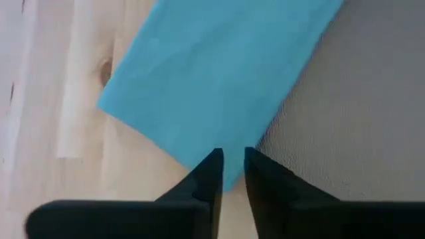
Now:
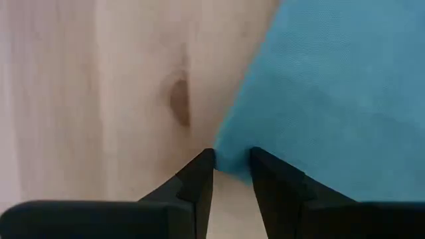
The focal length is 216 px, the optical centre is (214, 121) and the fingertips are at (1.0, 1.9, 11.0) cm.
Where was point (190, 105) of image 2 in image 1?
[111, 78]
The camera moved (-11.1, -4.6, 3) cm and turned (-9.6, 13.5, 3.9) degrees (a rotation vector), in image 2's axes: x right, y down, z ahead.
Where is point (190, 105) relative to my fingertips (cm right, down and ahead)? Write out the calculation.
Match in image 1: (111, 78)
Lens distortion: small
Corrected for the turn = (111, 78) rotated by (9.6, -13.5, -3.9) degrees = (26, 39)
Parallax in x = 26 - 190 = -164 px
Pixels from centre = 26 - 214 = -188 px
Depth = (focal length · move right - pixels from centre · move ahead) / parallax = (216 · (-11.1) - (-188) · 3) / (-164) = (-2397.6 - (-564)) / (-164) = -1833.6 / (-164) = 11.2 cm
Right of the camera = (x - centre x) · depth / focal length = (190 - 214) · 11.2 / 216 = -1.2 cm
Down from the camera = (y - centre y) · depth / focal length = (105 - 121) · 11.2 / 216 = -0.8 cm
Offset = (right, down, depth) - fingertips = (-1.2, -0.8, 11.2) - (1.0, 1.9, 11.0) = (-2.2, -2.7, 0.2) cm
Is that point where the fingertips would close? no
